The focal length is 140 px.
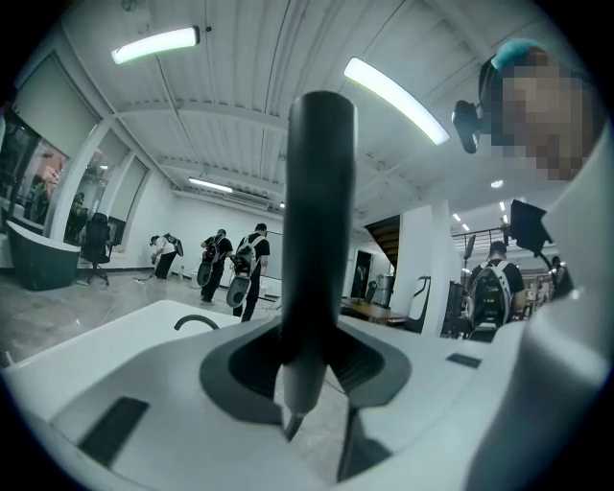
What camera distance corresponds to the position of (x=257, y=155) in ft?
7.282

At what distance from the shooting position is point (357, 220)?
3615 mm

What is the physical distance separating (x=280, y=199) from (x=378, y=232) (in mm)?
2894

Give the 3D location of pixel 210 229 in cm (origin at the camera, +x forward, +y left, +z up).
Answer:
(387.6, 285.7, 46.3)

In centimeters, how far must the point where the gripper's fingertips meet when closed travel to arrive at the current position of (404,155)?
235.0

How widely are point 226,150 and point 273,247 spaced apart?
202.7 centimetres

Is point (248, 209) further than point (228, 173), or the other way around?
point (248, 209)

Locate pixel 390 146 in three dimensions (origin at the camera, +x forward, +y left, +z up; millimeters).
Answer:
(1493, -1102, 1282)

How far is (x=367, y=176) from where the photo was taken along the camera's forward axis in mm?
2227

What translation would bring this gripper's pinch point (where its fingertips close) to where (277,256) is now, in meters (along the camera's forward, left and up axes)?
(2.653, 0.551, -0.170)

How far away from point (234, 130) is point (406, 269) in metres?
3.745

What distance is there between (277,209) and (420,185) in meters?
3.635

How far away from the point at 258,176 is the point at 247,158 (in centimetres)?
60.1

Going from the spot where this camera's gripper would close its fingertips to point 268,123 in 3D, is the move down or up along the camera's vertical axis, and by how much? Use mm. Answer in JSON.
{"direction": "up", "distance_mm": 1495}

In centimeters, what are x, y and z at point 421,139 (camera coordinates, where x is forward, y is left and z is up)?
(120.9, -137.9, 126.0)

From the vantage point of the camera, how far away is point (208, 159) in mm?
2404

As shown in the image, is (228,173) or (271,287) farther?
(271,287)

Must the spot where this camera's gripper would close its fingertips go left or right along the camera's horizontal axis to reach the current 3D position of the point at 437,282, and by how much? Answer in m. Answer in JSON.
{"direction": "right", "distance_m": 1.826}

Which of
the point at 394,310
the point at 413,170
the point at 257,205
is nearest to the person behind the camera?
the point at 413,170

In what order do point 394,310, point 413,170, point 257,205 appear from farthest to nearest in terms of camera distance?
point 257,205
point 394,310
point 413,170

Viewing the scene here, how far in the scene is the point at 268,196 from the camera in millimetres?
3751

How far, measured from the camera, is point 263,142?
1.894 metres

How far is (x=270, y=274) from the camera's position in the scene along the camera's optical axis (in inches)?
106.60

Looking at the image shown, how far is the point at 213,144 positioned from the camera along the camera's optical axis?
195.6 centimetres

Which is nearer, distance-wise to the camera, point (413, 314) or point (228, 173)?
point (413, 314)

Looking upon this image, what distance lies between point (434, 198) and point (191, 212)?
5.922 metres

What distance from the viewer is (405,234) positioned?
2537mm
